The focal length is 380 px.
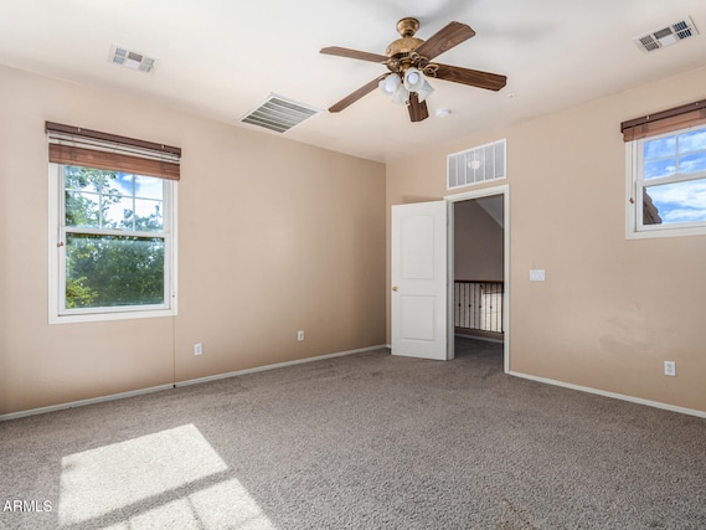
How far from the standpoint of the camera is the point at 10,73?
3.07 meters

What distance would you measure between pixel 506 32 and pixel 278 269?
3261 millimetres

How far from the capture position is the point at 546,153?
3940 millimetres

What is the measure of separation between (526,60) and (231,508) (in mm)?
3520

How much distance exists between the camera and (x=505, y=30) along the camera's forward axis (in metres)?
2.55

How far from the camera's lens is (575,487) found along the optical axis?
6.70 feet

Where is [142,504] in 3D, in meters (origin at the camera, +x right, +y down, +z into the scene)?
(-1.06, 1.20, 1.96)

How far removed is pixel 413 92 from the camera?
267cm

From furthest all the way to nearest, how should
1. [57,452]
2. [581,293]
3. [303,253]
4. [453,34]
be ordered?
1. [303,253]
2. [581,293]
3. [57,452]
4. [453,34]

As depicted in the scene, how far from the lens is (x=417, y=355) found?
5.07 metres

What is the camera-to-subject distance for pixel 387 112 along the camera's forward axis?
153 inches

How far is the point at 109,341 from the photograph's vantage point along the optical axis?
3.48m

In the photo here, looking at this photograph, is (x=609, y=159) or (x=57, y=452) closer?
(x=57, y=452)

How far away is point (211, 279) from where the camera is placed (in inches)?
161

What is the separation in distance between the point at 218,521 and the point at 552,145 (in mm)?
4158

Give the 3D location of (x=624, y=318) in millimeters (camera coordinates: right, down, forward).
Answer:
(2440, 478, 3398)

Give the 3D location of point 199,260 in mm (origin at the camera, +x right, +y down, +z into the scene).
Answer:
(-1583, -52, 3998)

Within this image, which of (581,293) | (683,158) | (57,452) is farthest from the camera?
(581,293)

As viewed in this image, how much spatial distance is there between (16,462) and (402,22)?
11.7 feet

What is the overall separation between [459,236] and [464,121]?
333cm

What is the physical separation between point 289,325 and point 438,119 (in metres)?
2.92

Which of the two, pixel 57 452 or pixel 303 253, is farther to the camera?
pixel 303 253

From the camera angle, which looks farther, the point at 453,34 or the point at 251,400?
the point at 251,400
